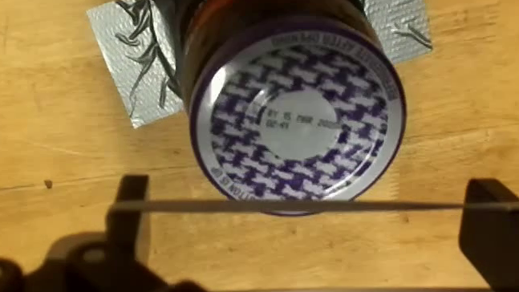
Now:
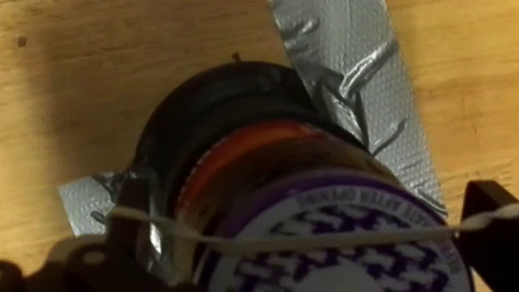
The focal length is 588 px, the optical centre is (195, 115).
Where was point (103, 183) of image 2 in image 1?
[126, 8]
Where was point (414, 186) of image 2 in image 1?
[405, 21]
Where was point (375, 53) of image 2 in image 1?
out of view
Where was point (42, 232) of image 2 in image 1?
[74, 48]
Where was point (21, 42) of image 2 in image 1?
out of view
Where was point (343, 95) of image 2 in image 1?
out of view
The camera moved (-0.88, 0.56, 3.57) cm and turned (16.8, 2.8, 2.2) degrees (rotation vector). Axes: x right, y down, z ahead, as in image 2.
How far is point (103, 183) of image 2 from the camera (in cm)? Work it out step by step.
Same point in image 1: (126, 8)
Lens distortion: small
Without the rotation = (126, 8) rotated by (-16.8, -2.8, -2.2) degrees = (97, 185)
Parallax in x = 97 - 103 = -6 px, too small to triangulate
Depth ≈ 26.2 cm
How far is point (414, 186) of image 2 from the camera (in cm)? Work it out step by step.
Same point in image 1: (405, 21)
Lens distortion: small
Without the rotation = (405, 21) rotated by (-16.8, -2.8, -2.2) degrees = (372, 187)
Parallax in x = 372 - 414 = -42 px
Pixels from centre = 372 - 195 = 177 px
Depth = (focal length · move right - pixels from centre · move ahead) / parallax = (588 · (-0.88) - 177 · 3.57) / (-42) = (-517.44 - 631.89) / (-42) = -1149.33 / (-42) = 27.4 cm
